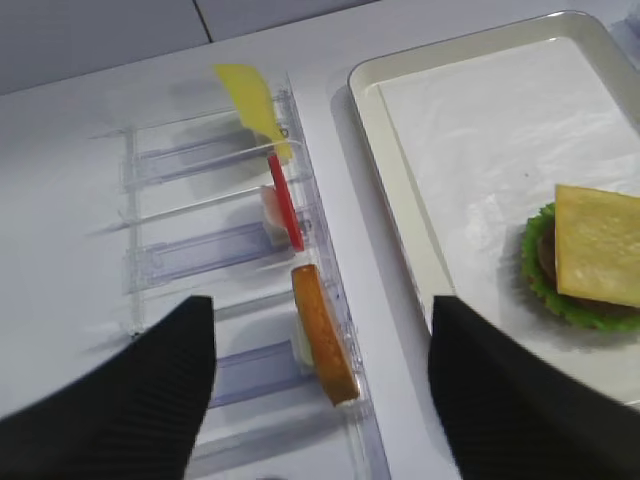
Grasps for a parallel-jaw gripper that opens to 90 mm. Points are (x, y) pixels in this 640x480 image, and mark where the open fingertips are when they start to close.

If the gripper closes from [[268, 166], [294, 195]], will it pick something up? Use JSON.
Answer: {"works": false, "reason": "finger_hits_object"}

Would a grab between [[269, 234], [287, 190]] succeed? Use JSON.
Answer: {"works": false, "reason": "finger_hits_object"}

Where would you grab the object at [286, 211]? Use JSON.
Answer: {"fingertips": [[251, 221], [307, 207]]}

